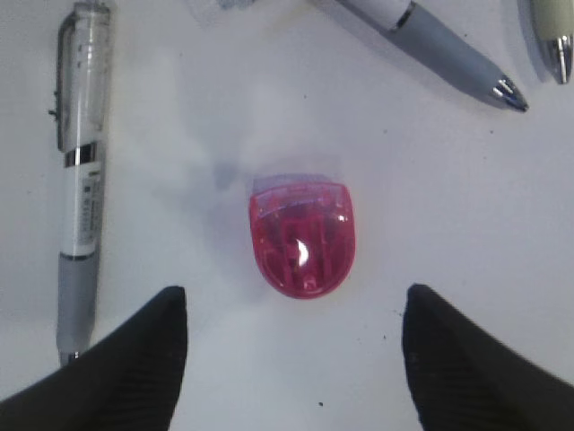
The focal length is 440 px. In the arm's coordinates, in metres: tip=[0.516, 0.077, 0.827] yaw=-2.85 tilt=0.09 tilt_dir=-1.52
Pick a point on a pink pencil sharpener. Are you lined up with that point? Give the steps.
Pink pencil sharpener: pixel (302, 235)
Going straight down, the gripper lands at: (292, 263)
Error right in the image: about 0.004 m
Error up in the image: about 0.010 m
Image right, in the arm's axes = (cos(yaw), sin(yaw)) = (cos(-2.85), sin(-2.85)) = (-0.958, -0.287)
Image up, in the arm's axes = (-sin(yaw), cos(yaw)) = (0.287, -0.958)
Move = error right * image right + error up * image up = 0.004 * (-0.958, -0.287) + 0.010 * (0.287, -0.958) = (-0.001, -0.011) m
Target = tip + move = (0.516, 0.077) + (-0.001, -0.011) = (0.515, 0.066) m
Distance to move = sqrt((-0.001)^2 + (-0.011)^2) = 0.011 m
Lined up (within 0.02 m)? 0.011 < 0.02, so yes
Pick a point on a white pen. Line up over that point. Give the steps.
White pen: pixel (82, 180)
Going straight down, the gripper lands at: (292, 263)
Error right in the image: about -0.072 m
Error up in the image: about 0.029 m
Image right, in the arm's axes = (cos(yaw), sin(yaw)) = (cos(-2.85), sin(-2.85)) = (-0.958, -0.287)
Image up, in the arm's axes = (-sin(yaw), cos(yaw)) = (0.287, -0.958)
Move = error right * image right + error up * image up = -0.072 * (-0.958, -0.287) + 0.029 * (0.287, -0.958) = (0.077, -0.007) m
Target = tip + move = (0.516, 0.077) + (0.077, -0.007) = (0.593, 0.070) m
Distance to move = sqrt(0.077^2 + (-0.007)^2) = 0.077 m
Lined up before the move (within 0.02 m)? 0.077 >= 0.02, so no
